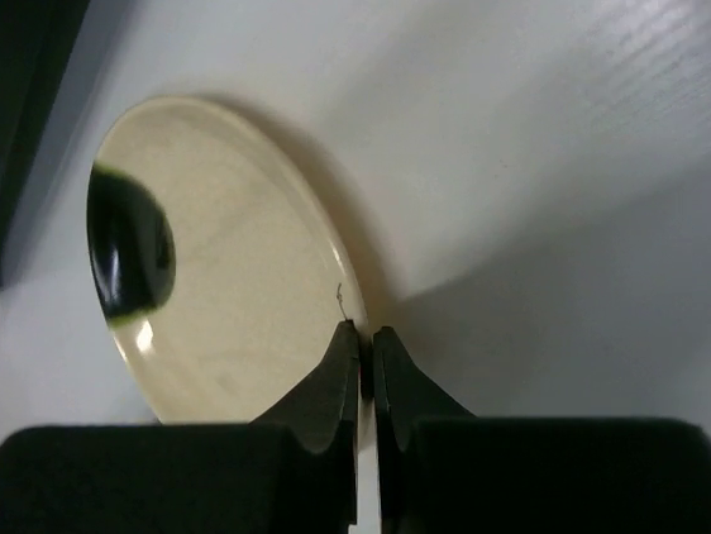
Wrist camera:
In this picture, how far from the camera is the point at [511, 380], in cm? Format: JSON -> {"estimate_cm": 13.6}
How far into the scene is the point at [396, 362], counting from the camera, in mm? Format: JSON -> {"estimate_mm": 108}
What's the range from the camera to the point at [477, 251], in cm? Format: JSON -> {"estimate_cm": 12.6}
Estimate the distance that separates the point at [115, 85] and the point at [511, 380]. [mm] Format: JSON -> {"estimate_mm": 178}
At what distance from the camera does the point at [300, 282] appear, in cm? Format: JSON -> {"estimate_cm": 16.2}
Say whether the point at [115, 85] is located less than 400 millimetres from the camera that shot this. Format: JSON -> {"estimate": true}
